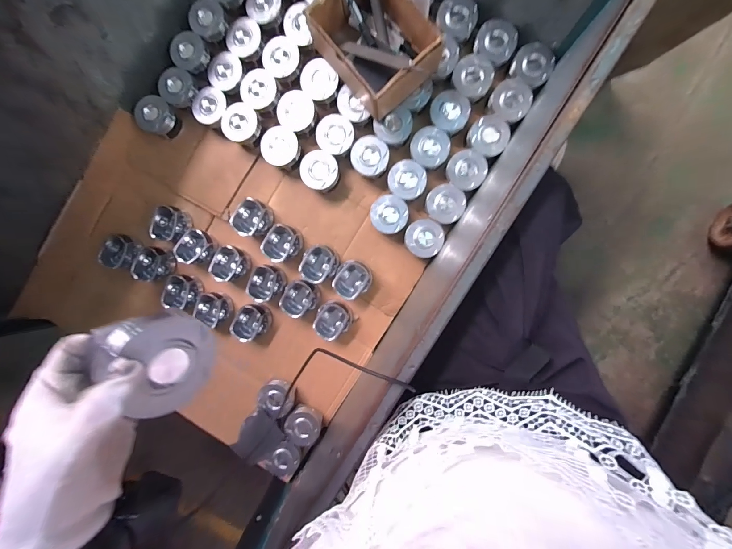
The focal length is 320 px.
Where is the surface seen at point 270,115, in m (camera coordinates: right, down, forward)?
(-0.203, -0.338, 0.683)

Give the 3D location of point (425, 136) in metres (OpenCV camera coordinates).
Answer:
(0.116, -0.270, 0.629)

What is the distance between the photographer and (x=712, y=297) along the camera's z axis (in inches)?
37.97

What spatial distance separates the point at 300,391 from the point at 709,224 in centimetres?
127.8

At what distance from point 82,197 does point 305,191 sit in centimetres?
48.3

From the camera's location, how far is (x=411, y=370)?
0.400m

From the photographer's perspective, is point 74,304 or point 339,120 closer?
point 339,120

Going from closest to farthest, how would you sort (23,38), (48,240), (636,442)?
(636,442) → (23,38) → (48,240)

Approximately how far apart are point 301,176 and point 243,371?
1.444 ft

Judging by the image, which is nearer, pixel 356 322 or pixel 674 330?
pixel 356 322

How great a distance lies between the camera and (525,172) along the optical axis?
380 millimetres

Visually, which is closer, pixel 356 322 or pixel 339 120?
pixel 339 120

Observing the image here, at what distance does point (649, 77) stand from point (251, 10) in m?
1.118

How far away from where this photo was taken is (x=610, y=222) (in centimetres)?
99.4

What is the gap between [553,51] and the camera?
0.594m

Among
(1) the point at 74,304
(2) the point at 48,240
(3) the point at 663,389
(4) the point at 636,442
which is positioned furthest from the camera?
(3) the point at 663,389

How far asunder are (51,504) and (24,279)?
75.6 centimetres

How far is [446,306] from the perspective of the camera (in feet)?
1.293

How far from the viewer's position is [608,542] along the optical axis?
0.168m

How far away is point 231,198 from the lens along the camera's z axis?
2.340ft

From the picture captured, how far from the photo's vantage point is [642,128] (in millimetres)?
982

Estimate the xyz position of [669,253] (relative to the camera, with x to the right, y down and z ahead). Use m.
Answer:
(0.952, -0.065, 1.008)

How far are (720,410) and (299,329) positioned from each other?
967 mm
